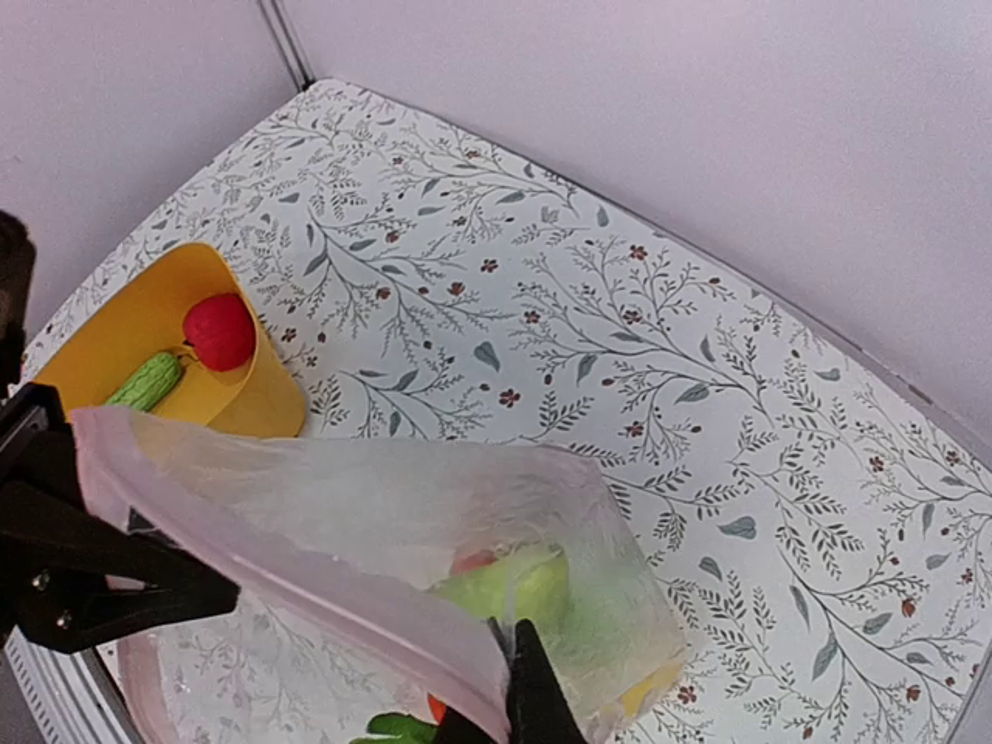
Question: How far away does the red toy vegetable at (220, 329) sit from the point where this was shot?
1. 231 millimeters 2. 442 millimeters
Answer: 2.

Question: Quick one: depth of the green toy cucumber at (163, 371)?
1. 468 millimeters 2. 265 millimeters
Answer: 1.

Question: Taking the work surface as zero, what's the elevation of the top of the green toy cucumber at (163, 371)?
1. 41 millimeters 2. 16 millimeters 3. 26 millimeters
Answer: 1.

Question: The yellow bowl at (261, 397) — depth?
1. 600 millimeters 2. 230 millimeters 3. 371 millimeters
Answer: 3.

